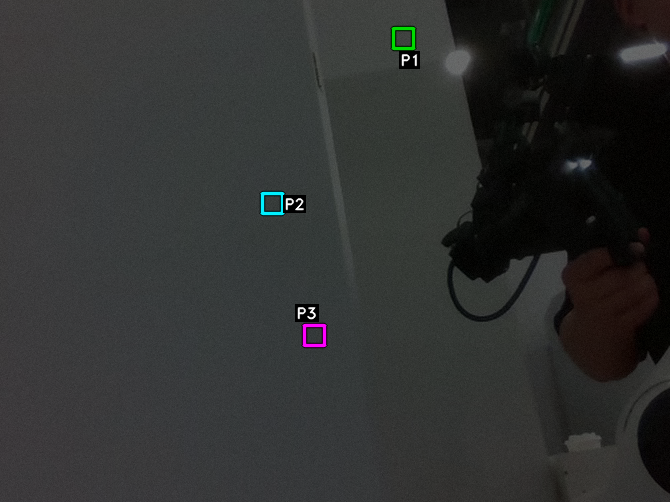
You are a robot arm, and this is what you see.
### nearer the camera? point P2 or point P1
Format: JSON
{"answer": "point P2"}

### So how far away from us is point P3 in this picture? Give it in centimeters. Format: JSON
{"answer_cm": 78.5}

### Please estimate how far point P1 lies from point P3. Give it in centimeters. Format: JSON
{"answer_cm": 147.7}

